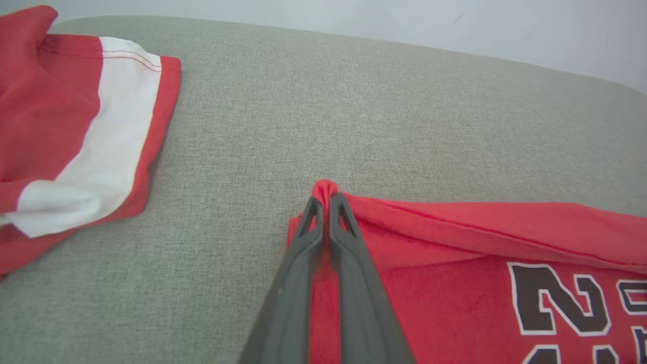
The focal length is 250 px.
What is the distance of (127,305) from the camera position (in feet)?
0.380

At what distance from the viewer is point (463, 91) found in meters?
0.257

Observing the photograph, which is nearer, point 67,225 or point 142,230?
point 67,225

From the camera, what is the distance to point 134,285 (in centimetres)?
12.0

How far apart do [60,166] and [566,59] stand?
858 millimetres

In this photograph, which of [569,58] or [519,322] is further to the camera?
[569,58]

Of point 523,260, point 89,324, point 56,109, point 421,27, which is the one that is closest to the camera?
point 89,324

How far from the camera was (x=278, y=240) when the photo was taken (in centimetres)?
14.1

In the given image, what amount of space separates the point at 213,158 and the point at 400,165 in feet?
0.434

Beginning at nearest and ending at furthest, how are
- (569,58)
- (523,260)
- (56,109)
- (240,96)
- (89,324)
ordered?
(89,324), (56,109), (523,260), (240,96), (569,58)

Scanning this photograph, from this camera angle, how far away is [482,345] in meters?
0.127

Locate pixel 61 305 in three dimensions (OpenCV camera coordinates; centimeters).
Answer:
(-12.6, 6.4, 11.1)

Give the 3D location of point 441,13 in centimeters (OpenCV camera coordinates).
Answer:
(22.3, -30.0, 44.9)

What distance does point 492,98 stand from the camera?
258 mm

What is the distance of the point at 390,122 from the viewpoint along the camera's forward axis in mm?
207

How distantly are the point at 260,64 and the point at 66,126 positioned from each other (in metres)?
0.152

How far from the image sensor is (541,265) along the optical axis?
0.155 meters

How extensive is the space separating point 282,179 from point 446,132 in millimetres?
148

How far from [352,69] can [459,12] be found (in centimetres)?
36.0

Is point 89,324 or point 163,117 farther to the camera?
point 163,117

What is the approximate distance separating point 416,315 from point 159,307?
0.131 meters

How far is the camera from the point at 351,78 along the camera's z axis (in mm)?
239

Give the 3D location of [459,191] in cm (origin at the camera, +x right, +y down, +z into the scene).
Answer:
(10.0, 1.3, 17.7)
